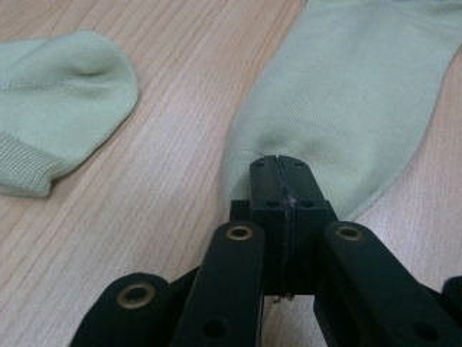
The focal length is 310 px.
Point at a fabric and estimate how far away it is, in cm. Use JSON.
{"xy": [345, 94], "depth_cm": 13.8}
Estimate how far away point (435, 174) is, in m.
0.122
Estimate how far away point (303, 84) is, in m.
0.136
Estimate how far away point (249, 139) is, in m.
0.106
